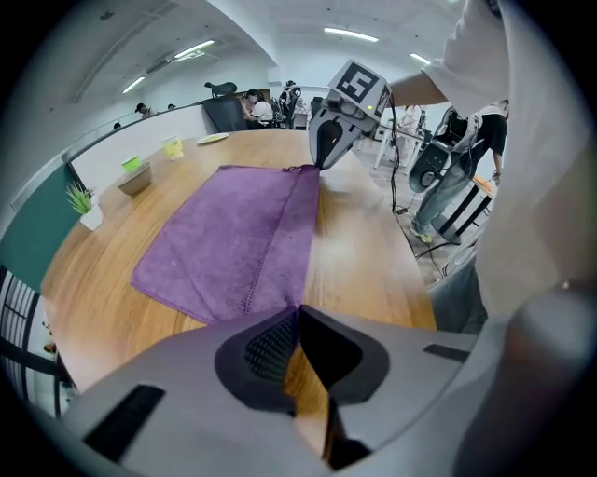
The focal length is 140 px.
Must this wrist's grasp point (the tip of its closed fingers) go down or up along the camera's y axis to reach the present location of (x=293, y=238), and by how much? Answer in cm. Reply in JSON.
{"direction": "up", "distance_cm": 5.2}

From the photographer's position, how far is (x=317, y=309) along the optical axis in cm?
10.0

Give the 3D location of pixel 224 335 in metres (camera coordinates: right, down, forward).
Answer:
(-0.036, 0.049, 0.057)

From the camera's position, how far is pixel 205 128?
0.894 m

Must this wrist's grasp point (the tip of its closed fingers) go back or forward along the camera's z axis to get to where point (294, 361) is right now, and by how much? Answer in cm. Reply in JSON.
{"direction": "back", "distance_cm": 1.9}

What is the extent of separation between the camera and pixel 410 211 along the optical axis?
5.020ft

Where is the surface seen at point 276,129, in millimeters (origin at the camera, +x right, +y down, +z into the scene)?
(-320, -1726, 1890)

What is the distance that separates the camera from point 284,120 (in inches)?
72.89

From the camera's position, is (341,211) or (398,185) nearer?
(341,211)

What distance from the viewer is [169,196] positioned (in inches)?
8.90

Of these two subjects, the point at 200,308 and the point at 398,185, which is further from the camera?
the point at 398,185

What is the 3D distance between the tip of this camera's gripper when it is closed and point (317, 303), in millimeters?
18

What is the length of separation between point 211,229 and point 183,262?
5.6 cm

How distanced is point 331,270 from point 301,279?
0.112ft

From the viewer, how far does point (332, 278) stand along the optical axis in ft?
0.458

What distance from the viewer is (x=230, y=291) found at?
0.124m

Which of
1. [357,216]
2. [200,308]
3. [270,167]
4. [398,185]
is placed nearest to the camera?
[200,308]

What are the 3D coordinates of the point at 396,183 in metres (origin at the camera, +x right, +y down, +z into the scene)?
(1.706, -0.933, 2.012)

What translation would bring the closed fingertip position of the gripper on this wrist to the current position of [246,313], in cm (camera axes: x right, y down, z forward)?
(-5.5, 1.8, 0.9)

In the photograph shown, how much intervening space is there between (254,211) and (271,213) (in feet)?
0.090

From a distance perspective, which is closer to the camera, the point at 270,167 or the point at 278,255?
the point at 278,255

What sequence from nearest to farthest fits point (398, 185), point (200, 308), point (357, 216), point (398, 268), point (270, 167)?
point (200, 308) < point (398, 268) < point (357, 216) < point (270, 167) < point (398, 185)

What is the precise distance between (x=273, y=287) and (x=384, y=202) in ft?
0.800

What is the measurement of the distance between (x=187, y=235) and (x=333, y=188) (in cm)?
25.2

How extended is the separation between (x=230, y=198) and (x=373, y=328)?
0.242 meters

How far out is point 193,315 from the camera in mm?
105

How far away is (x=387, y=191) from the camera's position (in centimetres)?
174.7
